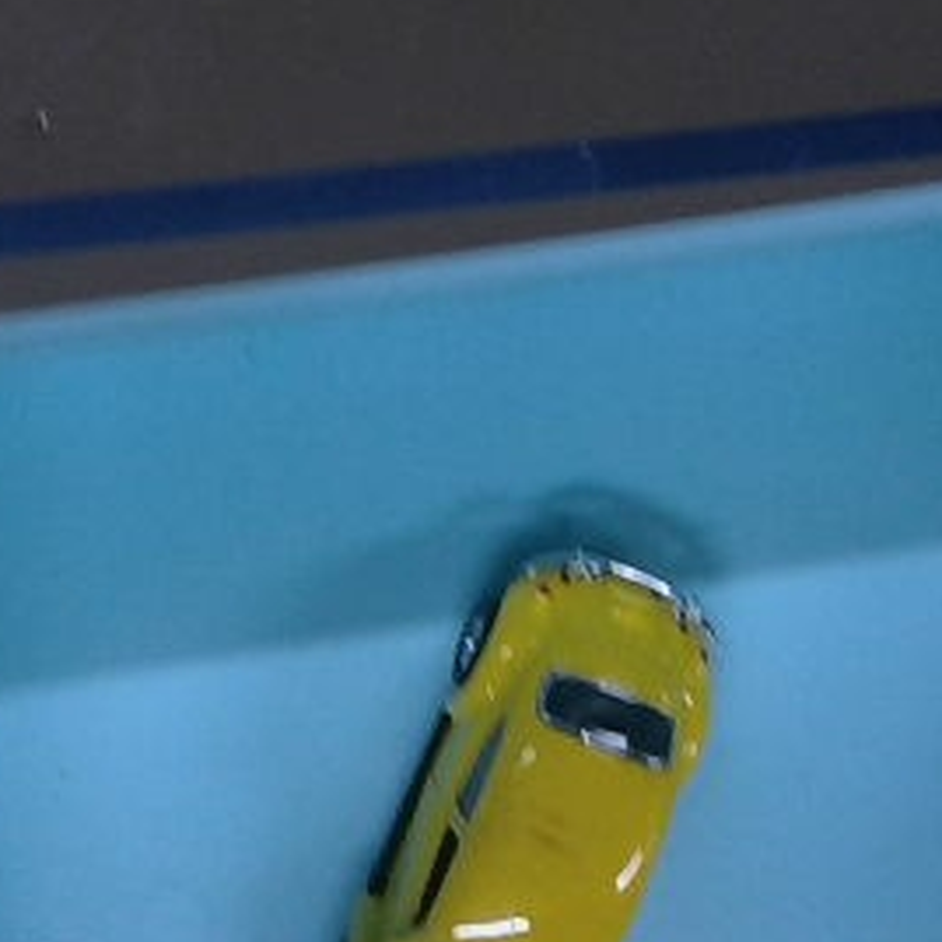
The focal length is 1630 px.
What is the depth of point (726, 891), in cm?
33.5
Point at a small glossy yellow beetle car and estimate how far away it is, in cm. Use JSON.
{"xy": [509, 880], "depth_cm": 30.1}
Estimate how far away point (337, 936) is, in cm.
32.9
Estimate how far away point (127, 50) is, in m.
0.324
